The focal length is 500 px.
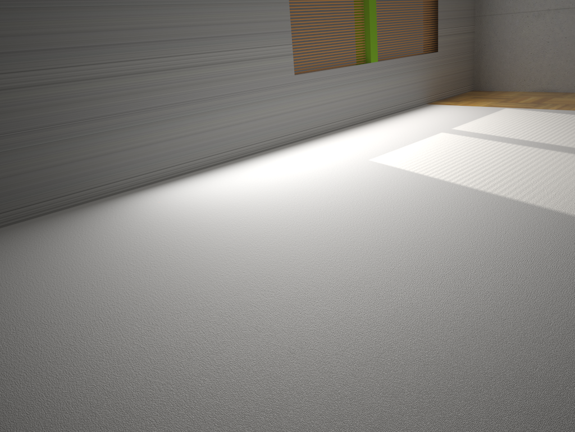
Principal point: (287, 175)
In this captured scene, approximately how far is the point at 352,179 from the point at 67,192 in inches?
80.0

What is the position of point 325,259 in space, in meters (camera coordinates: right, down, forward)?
(0.19, 0.40, 2.40)

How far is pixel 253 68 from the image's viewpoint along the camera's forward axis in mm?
4521

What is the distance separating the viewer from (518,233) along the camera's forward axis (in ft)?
8.19

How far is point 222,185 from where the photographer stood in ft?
12.3

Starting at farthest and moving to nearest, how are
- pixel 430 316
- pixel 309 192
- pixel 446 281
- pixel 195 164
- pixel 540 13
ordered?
pixel 540 13
pixel 195 164
pixel 309 192
pixel 446 281
pixel 430 316

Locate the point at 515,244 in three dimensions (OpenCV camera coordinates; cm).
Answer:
(109, 33, 238)

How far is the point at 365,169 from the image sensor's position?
3.88 meters

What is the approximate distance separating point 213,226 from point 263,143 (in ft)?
6.29

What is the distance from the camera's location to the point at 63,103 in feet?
11.1

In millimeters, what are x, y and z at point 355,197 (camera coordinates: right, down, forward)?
(441, 140, 3235)

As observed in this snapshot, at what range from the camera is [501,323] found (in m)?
1.78

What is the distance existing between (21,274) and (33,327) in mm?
600

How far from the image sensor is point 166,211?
10.7ft

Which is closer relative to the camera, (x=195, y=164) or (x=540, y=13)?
(x=195, y=164)

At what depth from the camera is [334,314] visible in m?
1.92

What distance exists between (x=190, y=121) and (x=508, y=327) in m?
3.02

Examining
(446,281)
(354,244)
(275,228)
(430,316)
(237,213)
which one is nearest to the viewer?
(430,316)

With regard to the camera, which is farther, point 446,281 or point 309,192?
point 309,192

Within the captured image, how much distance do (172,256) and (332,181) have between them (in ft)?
4.74

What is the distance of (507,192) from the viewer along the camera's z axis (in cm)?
310

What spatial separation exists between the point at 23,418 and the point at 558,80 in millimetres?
7219

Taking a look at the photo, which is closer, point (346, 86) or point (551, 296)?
point (551, 296)
